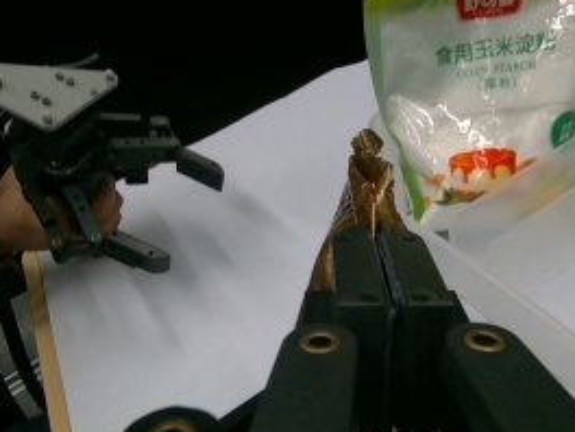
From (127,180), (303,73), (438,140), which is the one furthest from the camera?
(303,73)

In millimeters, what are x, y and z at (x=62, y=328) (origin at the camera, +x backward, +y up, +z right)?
(-383, -88, -174)

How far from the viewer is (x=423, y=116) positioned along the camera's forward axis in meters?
0.289

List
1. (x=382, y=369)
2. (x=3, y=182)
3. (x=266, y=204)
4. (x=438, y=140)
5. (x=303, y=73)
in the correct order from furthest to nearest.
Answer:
(x=303, y=73)
(x=266, y=204)
(x=3, y=182)
(x=438, y=140)
(x=382, y=369)

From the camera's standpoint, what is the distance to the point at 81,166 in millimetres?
343

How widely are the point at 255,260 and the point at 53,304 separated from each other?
0.176 metres

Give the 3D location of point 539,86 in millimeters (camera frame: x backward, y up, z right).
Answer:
(-272, 78, 151)

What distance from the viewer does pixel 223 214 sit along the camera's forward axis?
1.427 ft

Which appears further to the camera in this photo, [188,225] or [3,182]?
[188,225]

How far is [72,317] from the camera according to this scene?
1.276 ft

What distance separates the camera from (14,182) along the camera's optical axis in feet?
1.150

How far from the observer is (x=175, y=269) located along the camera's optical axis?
39.6cm

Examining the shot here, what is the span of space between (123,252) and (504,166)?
0.812ft

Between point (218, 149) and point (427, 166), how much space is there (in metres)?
0.296

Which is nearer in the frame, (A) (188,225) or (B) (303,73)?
(A) (188,225)

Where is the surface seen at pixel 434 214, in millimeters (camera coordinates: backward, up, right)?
(-295, 1, 94)

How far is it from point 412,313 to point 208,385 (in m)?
0.251

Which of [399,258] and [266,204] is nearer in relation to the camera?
[399,258]

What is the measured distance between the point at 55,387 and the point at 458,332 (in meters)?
0.345

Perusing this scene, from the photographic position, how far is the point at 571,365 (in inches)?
8.05

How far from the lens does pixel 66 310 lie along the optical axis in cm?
39.7

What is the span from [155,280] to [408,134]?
0.233m

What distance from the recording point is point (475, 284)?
0.247 meters
